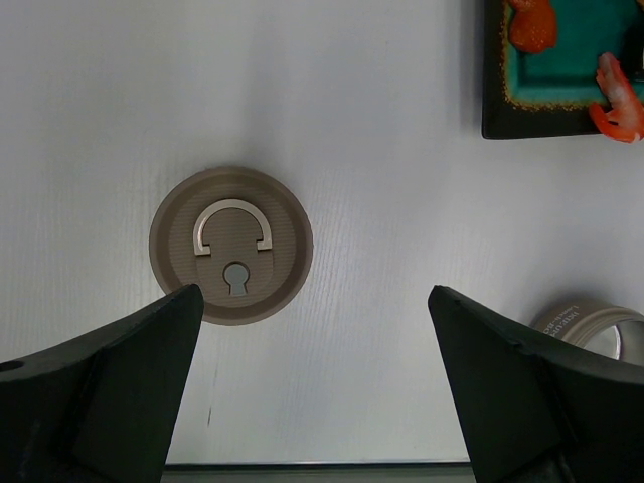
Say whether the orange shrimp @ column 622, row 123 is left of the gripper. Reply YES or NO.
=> NO
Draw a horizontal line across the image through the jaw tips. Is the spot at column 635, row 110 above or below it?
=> above
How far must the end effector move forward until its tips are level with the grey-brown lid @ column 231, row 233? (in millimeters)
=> 105 millimeters
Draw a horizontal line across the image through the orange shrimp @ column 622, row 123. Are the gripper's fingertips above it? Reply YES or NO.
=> NO
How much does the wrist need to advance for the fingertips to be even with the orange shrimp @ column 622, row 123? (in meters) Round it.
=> 0.19 meters
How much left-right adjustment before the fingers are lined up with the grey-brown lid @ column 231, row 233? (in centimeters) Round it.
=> 6 centimeters to the left
